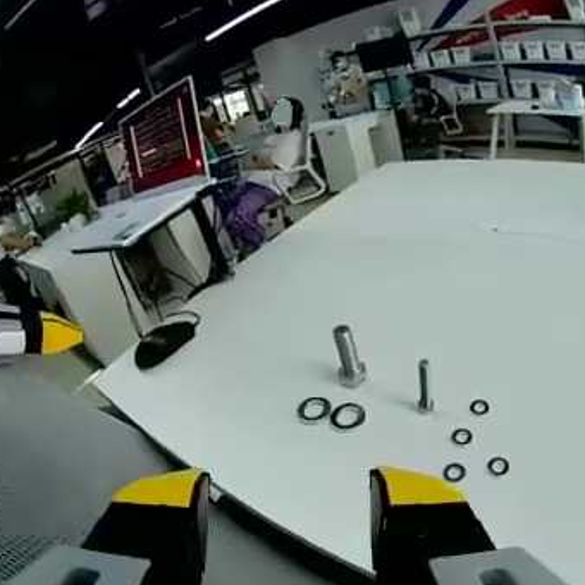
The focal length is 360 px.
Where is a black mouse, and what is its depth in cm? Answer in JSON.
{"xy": [167, 339], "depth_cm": 55.1}
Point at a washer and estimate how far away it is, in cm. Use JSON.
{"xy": [312, 410], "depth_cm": 37.1}
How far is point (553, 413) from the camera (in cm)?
25.3
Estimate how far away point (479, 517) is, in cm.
21.2
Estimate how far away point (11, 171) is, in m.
4.407
